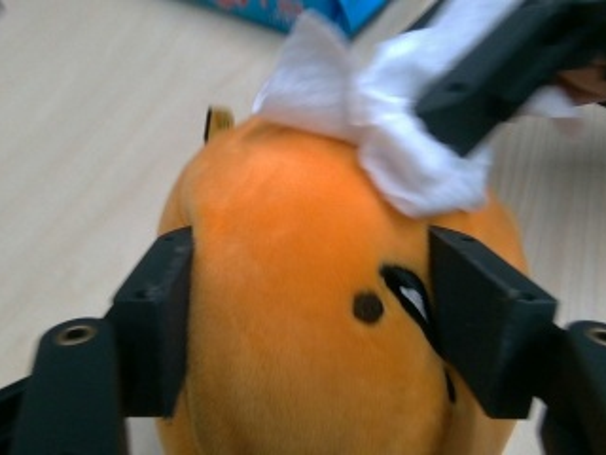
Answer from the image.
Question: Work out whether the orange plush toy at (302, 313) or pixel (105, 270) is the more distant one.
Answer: pixel (105, 270)

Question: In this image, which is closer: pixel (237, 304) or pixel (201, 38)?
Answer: pixel (237, 304)

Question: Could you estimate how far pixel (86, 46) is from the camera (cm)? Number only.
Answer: 31.1

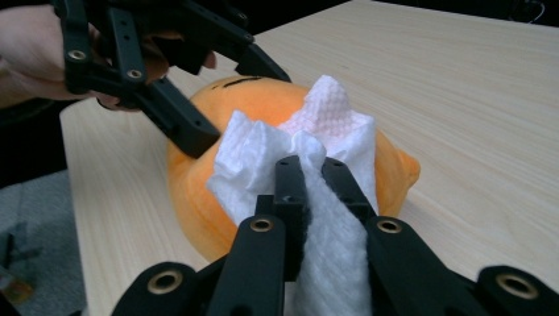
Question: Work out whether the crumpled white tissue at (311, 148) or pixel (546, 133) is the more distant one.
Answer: pixel (546, 133)

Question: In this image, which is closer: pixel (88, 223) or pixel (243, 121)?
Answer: pixel (243, 121)

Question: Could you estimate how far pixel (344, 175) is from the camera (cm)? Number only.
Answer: 9.0

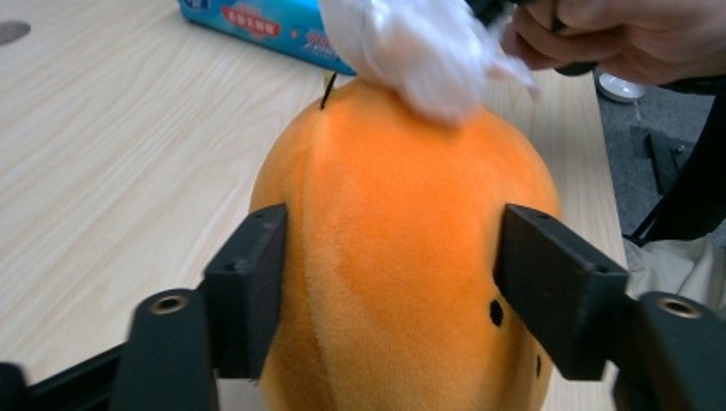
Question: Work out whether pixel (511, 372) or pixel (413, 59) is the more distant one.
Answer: pixel (413, 59)

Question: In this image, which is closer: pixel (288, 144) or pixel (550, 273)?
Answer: pixel (550, 273)

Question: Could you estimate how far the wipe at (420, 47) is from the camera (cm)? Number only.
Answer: 10.2

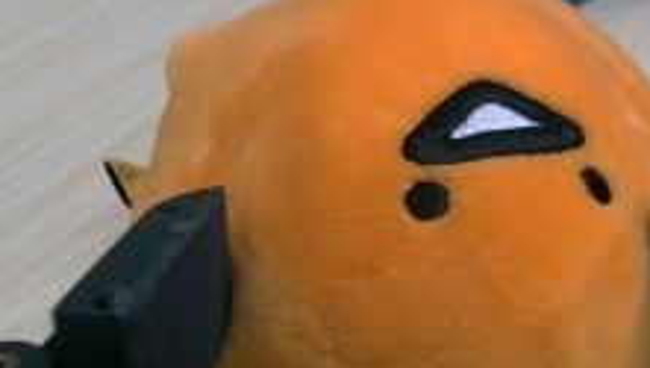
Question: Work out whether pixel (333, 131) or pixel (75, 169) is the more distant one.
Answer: pixel (75, 169)

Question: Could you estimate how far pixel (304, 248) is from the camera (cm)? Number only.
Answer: 8.4

